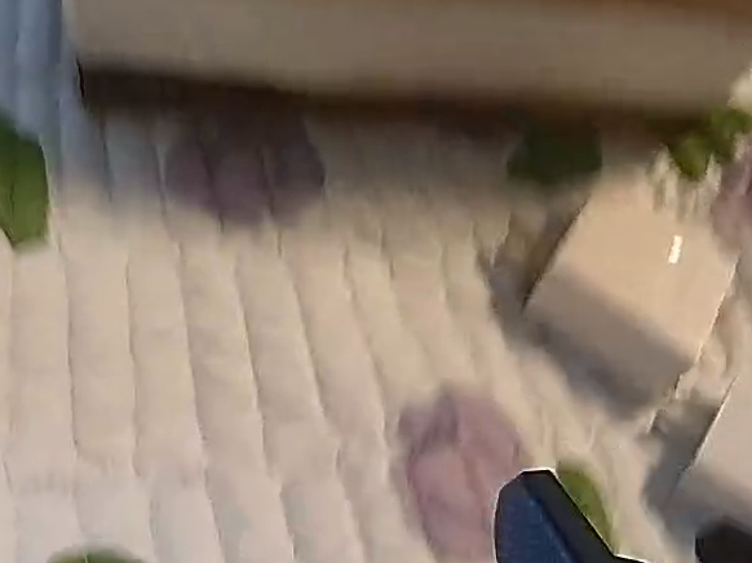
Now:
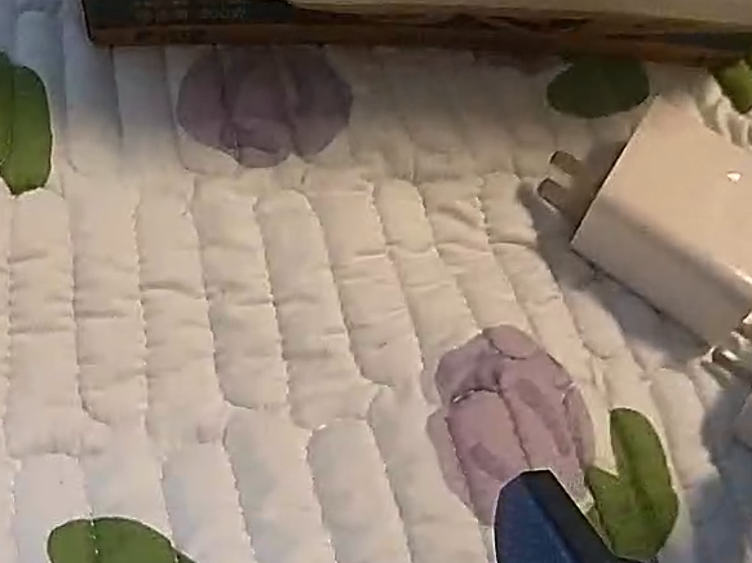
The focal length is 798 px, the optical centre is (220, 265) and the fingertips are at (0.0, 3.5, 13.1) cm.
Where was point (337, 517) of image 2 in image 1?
[308, 554]
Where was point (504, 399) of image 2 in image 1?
[460, 450]
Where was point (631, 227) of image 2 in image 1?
[580, 294]
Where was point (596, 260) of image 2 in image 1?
[546, 324]
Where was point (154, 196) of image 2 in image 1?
[143, 255]
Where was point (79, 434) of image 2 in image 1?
[74, 473]
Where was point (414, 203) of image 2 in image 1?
[380, 267]
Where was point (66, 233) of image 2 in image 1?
[63, 286]
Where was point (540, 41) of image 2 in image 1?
[502, 117]
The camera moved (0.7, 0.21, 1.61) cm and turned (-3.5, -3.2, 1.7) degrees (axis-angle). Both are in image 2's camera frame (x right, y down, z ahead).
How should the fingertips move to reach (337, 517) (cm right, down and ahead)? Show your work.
In image 1: (308, 554)
Lens distortion: significant, but it mostly cancels in the depth
Corrected for the turn = (308, 554) rotated by (3.5, 3.2, -1.7) degrees = (359, 499)
Shift in x = 359 - 337 = 22 px
Pixels from centre = 359 - 220 = 139 px
Depth = (focal length * move right - pixels from centre * move ahead) / shift = (798 * 0.7 - 139 * 1.61) / 22 = (558.6 - 223.79) / 22 = 334.81 / 22 = 15.2 cm
Right of the camera ≈ 2.3 cm
Down from the camera ≈ 5.0 cm
From the fingertips = (right, down, depth) - fingertips = (2.3, 5.0, 15.2) - (0.0, 3.5, 13.1) = (2.3, 1.5, 2.1) cm
Is that point where the fingertips would close? no
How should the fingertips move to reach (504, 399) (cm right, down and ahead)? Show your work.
In image 1: (460, 450)
Lens distortion: too large to triangulate
Depth ≈ 16.8 cm
Right of the camera ≈ 6.3 cm
Down from the camera ≈ 3.0 cm
From the fingertips = (right, down, depth) - fingertips = (6.3, 3.0, 16.8) - (0.0, 3.5, 13.1) = (6.3, -0.5, 3.7) cm
Is that point where the fingertips would close? no
